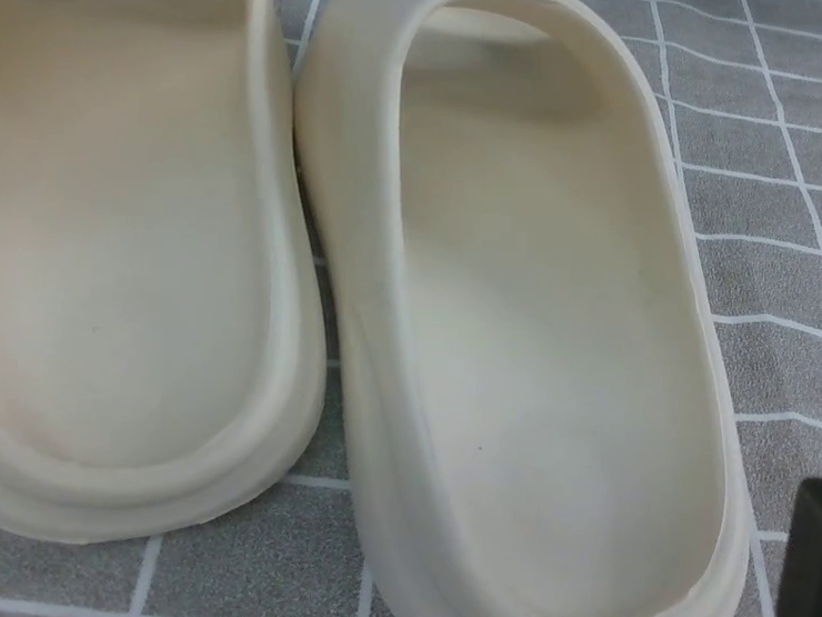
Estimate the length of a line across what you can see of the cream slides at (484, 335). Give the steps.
Physical size ≈ 9.3 cm
Edge pixels: (342, 358), (707, 301)
Apparent size = √((707 − 342)² + (358 − 301)²) = 369 px
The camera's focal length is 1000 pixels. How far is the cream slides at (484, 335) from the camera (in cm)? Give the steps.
Depth = focal length × physical size ÷ apparent size = 1000 × 9.3 ÷ 369 = 25.2 cm
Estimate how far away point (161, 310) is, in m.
0.246
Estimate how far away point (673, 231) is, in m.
0.265
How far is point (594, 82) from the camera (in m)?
0.284
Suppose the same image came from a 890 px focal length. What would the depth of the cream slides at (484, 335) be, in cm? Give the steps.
Depth = focal length × physical size ÷ apparent size = 890 × 9.3 ÷ 369 = 22.4 cm
